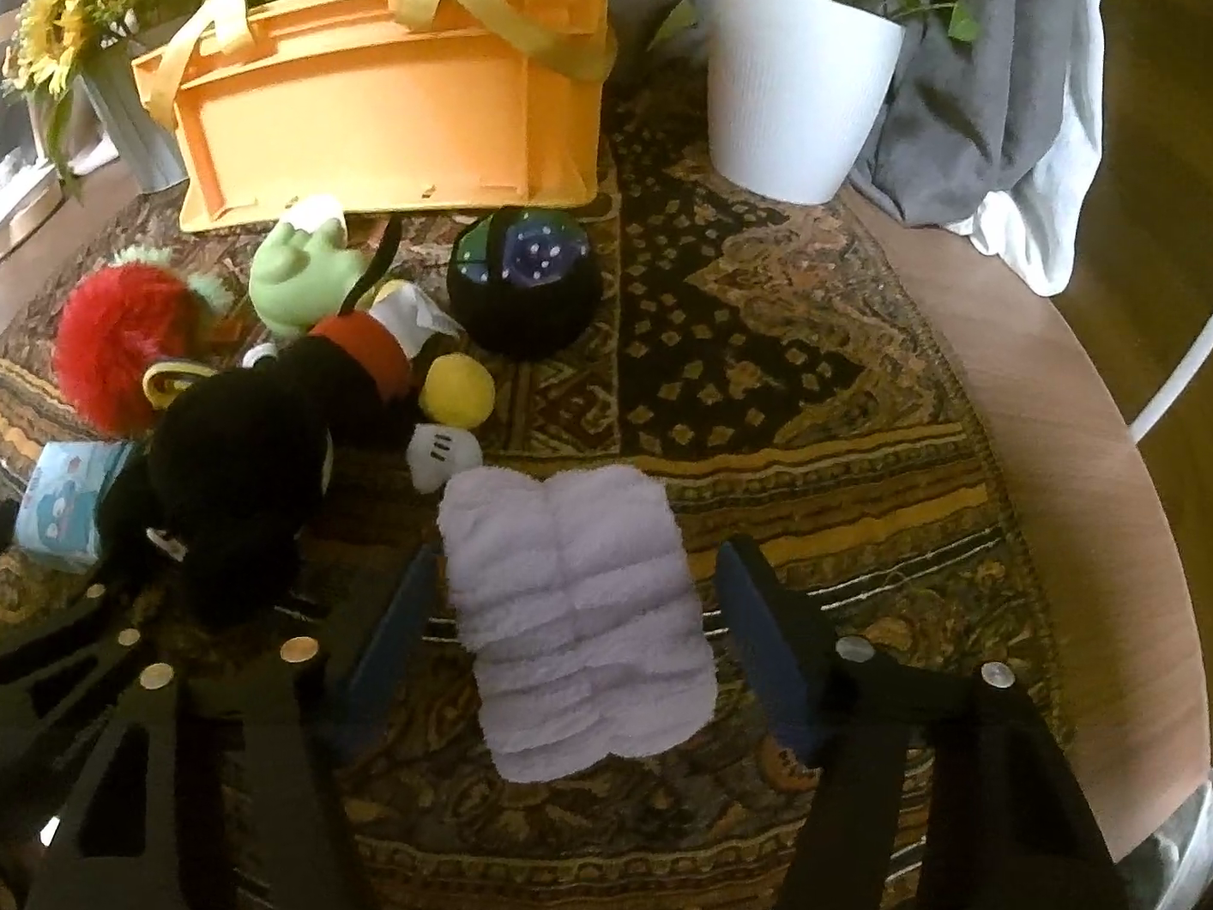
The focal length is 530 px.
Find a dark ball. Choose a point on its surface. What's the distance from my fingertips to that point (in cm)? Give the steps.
Where the fingertips would meet: at (580, 549), depth ~ 12.9 cm
Dark ball: at (525, 285), depth ~ 18.4 cm
Ahead = object depth - fingertip depth = 18.4 - 12.9 = 5.5 cm
Right of the fingertips ~ -1.9 cm
Down from the fingertips ~ -7.8 cm
Total distance = sqrt(ahead**2 + right**2 + down**2) = sqrt(5.5**2 + (-1.9)**2 + (-7.8)**2) = 9.7 cm
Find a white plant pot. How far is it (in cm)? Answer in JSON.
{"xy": [800, 97], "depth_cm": 27.6}
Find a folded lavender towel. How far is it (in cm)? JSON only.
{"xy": [576, 612], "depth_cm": 10.5}
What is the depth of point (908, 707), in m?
0.057
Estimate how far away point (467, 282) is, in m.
0.189
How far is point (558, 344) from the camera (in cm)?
20.8
